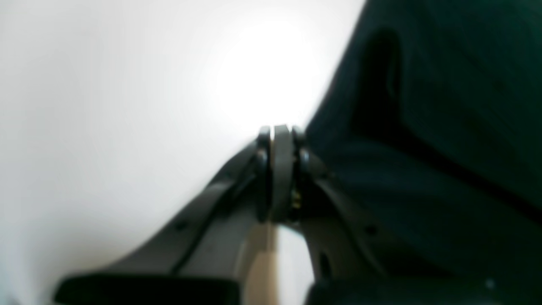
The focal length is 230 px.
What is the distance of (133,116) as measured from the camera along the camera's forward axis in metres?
0.118

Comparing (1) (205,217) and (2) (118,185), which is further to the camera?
(2) (118,185)

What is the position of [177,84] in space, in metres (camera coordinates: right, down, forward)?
(-0.053, -0.038, 0.123)

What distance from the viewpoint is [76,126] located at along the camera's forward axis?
0.366 ft

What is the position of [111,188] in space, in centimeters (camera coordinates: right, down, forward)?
(-8.2, 1.7, 11.5)

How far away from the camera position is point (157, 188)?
0.120m

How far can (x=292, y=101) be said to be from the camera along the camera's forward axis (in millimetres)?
140

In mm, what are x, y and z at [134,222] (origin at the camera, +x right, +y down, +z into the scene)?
(-72, 35, 117)

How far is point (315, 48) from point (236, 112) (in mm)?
65

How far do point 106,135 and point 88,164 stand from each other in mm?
16

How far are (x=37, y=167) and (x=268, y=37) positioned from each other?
13.6 cm

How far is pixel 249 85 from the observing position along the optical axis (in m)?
0.133

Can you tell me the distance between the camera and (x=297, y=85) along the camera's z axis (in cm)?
14.1

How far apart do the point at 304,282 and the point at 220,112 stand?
11.0 cm

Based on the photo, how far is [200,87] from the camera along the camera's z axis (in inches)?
4.98

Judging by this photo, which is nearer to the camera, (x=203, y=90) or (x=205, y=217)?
(x=205, y=217)

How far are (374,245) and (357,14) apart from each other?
0.510 feet

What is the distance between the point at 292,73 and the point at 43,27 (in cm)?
12.8

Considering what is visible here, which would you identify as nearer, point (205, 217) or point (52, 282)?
point (205, 217)

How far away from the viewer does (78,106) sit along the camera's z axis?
0.112 m

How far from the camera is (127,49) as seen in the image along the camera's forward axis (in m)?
0.118
